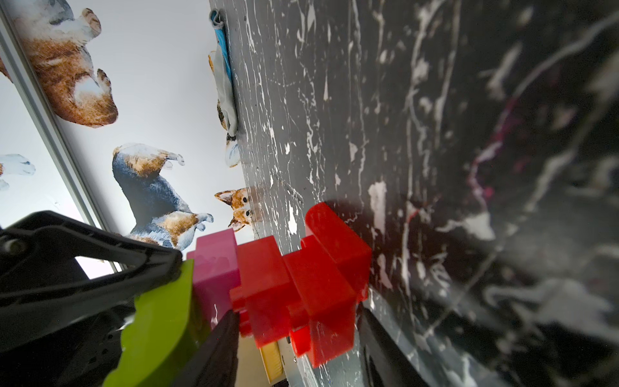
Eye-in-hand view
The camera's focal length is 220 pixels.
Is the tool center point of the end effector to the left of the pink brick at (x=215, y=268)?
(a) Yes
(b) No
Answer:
(b)
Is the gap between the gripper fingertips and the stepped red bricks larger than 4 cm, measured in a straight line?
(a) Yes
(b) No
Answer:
(b)
